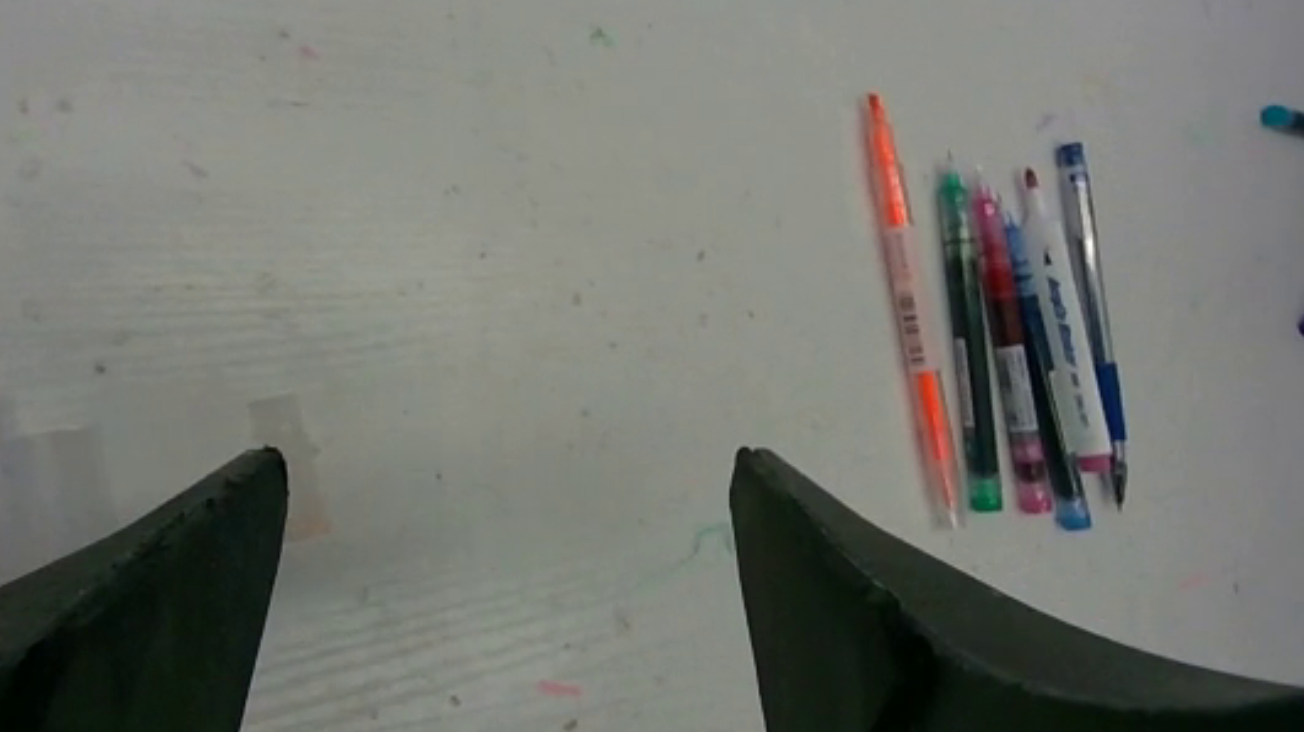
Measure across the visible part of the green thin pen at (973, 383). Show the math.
True size ~ 12.2 cm
Edges: (951, 160), (987, 512)
Size in pixels = sqrt((987 - 951)**2 + (512 - 160)**2) = 354 px
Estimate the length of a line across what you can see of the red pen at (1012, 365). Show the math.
True size ~ 11.9 cm
Edges: (980, 177), (1037, 511)
Size in pixels = sqrt((1037 - 980)**2 + (511 - 177)**2) = 339 px
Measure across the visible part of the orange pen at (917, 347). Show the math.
True size ~ 14.5 cm
Edges: (870, 94), (951, 524)
Size in pixels = sqrt((951 - 870)**2 + (524 - 94)**2) = 438 px
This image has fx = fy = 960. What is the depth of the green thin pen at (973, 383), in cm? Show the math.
Distance from the camera = focal length * true size / size in pixels = 960 * 12.2 / 354 = 33.1 cm
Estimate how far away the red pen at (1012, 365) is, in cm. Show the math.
Distance from the camera = focal length * true size / size in pixels = 960 * 11.9 / 339 = 33.7 cm
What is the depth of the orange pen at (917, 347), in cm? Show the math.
Distance from the camera = focal length * true size / size in pixels = 960 * 14.5 / 438 = 31.8 cm
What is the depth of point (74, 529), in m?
0.20
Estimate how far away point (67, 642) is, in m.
0.08
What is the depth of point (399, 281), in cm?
23.9
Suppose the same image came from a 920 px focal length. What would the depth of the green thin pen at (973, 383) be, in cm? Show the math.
Distance from the camera = focal length * true size / size in pixels = 920 * 12.2 / 354 = 31.7 cm
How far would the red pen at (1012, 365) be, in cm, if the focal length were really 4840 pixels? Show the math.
Distance from the camera = focal length * true size / size in pixels = 4840 * 11.9 / 339 = 169.9 cm
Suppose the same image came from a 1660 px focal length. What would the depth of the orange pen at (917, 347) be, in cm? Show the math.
Distance from the camera = focal length * true size / size in pixels = 1660 * 14.5 / 438 = 55.0 cm
